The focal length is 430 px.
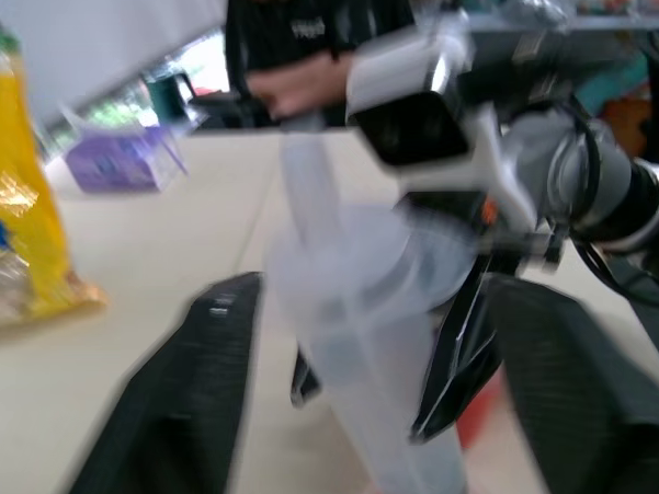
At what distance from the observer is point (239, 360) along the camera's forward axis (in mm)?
80

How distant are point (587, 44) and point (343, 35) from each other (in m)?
1.03

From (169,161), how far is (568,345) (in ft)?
2.05

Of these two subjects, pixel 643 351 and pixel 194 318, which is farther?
pixel 643 351

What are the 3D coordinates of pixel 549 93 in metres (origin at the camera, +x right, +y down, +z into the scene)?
(0.074, -0.052, 0.146)

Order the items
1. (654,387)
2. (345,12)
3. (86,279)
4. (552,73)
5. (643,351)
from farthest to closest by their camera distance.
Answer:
(345,12), (86,279), (643,351), (552,73), (654,387)

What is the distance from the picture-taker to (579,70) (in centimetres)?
14.0

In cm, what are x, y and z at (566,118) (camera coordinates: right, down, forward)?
(12.9, -7.0, 23.4)

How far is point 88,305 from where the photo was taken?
1.375ft

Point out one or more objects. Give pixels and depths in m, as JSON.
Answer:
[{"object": "person", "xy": [310, 50], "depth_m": 1.104}]

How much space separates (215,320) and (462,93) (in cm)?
11.8

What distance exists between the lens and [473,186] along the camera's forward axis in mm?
178

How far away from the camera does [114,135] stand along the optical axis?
1.876ft

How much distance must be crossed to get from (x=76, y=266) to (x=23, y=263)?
89 millimetres

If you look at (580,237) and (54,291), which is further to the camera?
(54,291)

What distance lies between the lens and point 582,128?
0.769ft

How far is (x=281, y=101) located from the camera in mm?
1151

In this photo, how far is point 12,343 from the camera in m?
0.38
